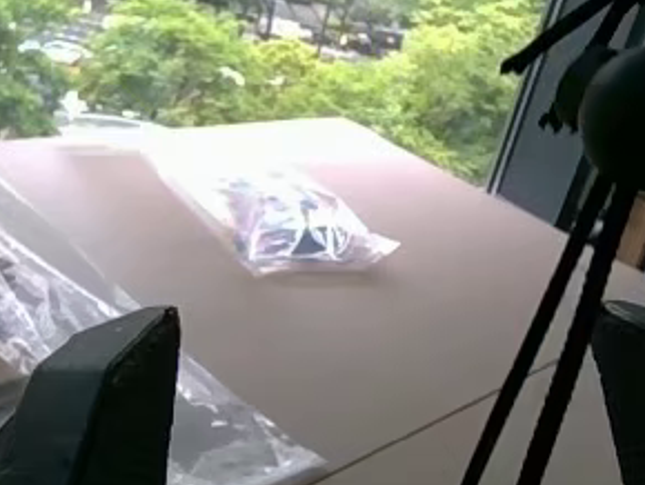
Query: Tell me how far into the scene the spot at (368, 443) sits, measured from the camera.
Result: roughly 15 in
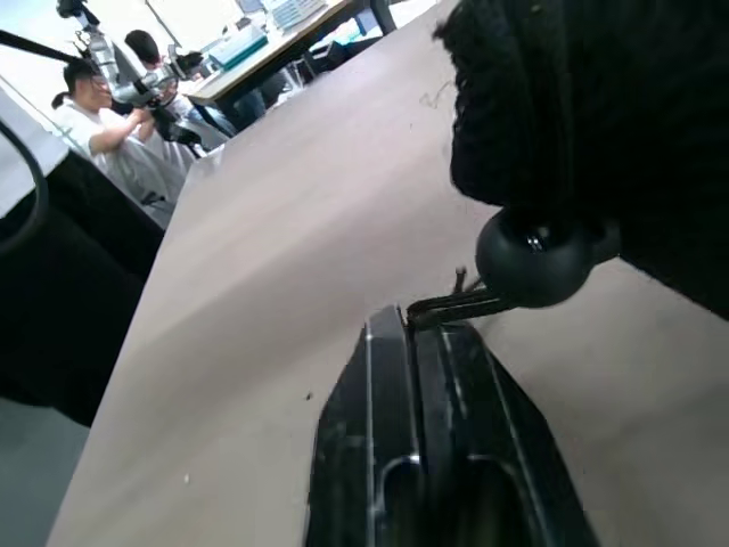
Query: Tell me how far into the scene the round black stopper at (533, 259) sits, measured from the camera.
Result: roughly 3 in
